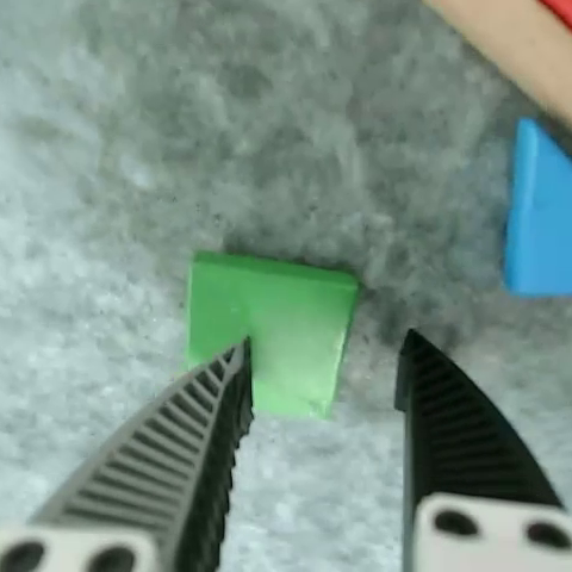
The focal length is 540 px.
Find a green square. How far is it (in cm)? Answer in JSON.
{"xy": [292, 309], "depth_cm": 11.7}
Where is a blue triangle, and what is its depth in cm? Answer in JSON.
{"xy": [571, 243], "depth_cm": 10.6}
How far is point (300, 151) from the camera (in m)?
0.109
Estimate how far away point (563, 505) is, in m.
0.078
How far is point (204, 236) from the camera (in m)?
0.117
